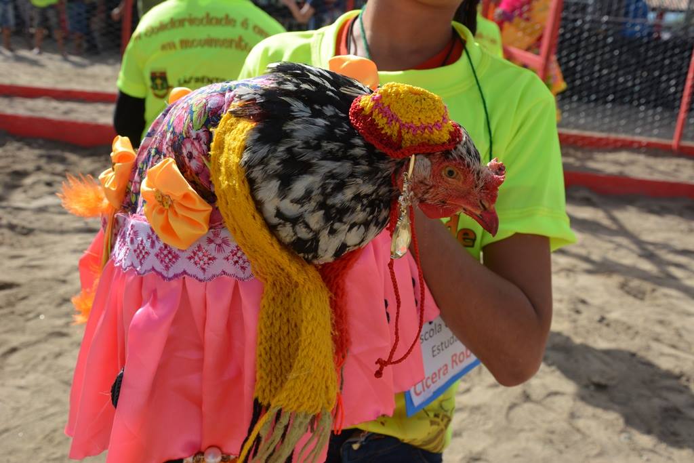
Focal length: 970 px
Tell me how long the yellow crochet hat near (404, 121) is, end to end.
Options: 53 mm | 30 mm | 94 mm | 17 mm
94 mm
The neon green t-shirt near (510, 146) vs the yellow crochet hat near (404, 121), which is nearer the lens?
Options: the neon green t-shirt | the yellow crochet hat
the yellow crochet hat
How long is the pendant charm near (403, 218) in reality?
Options: 163 mm | 558 mm | 301 mm | 88 mm
88 mm
Before the grasp: does the neon green t-shirt near (510, 146) fit within a 260 mm grip aperture?
Options: No | Yes
No
What's nearer the camera in this picture, the name tag card near (438, 365) or the pendant charm near (403, 218)?
Options: the name tag card | the pendant charm
the pendant charm
Judging from the image, how far is the orange satin bow near (173, 205) from the neon green t-shirt near (510, 146)?
Options: 398 mm | 773 mm
398 mm
